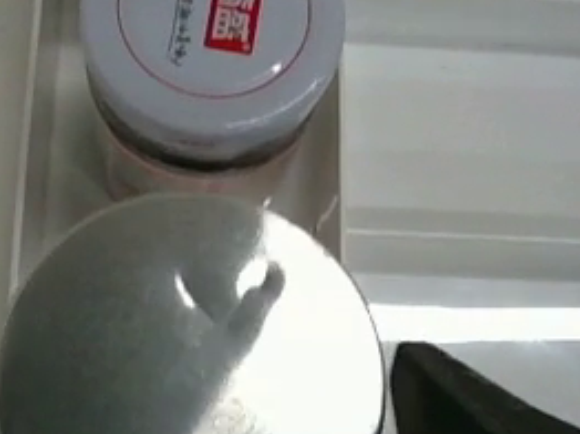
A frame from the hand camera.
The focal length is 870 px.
depth at the spot at x=162, y=384: 122mm.
deeper object, the spot at x=479, y=173 vs the spot at x=246, y=122: The spot at x=479, y=173.
lens-to-spot at x=472, y=244 distance: 294mm.
the spot at x=339, y=9 distance from lens: 205mm.
measured depth of the spot at x=202, y=29: 197mm.
the spot at x=224, y=204 depth (from camera): 130mm.
